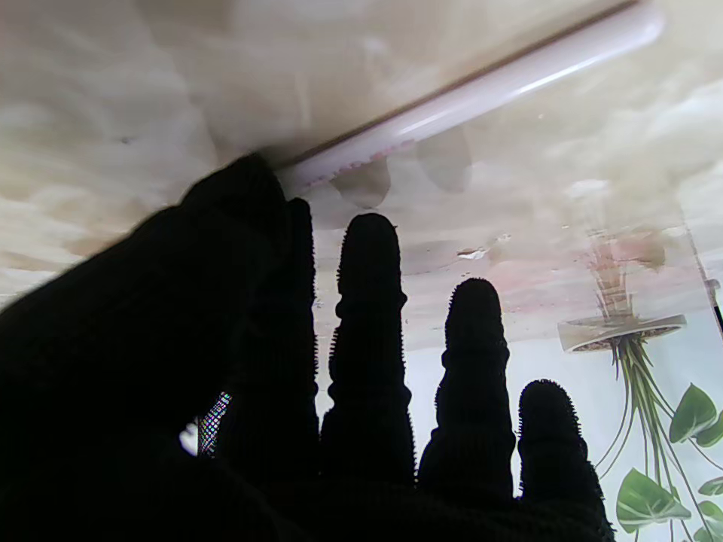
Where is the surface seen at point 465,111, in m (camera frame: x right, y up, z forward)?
(0.022, 0.034, 0.088)

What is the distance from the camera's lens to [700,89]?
0.090 meters

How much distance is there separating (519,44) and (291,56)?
3.9 centimetres

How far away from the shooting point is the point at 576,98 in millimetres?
89

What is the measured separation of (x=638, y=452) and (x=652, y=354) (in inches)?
6.09

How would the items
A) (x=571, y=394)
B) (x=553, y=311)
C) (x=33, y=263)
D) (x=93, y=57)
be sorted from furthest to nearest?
(x=571, y=394)
(x=553, y=311)
(x=33, y=263)
(x=93, y=57)

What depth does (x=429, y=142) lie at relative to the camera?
0.097 meters

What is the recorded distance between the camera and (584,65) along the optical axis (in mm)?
79

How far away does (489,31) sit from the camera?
69 millimetres

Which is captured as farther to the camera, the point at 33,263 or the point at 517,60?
the point at 33,263

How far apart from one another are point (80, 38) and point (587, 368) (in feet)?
2.461

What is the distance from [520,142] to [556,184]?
33 millimetres

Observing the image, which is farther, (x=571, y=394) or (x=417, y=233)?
(x=571, y=394)

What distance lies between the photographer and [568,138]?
10.3cm

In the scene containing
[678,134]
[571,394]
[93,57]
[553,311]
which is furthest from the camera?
[571,394]

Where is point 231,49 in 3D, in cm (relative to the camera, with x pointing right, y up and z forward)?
(-2.1, 3.6, 6.6)

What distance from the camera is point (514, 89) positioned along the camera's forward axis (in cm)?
8.4

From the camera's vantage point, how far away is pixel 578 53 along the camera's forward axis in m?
0.076

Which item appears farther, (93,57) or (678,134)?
(678,134)

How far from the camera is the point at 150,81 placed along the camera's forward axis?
70 millimetres

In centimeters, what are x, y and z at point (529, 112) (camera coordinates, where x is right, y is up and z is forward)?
(3.6, 3.4, 9.1)

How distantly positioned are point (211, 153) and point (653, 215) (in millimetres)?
165
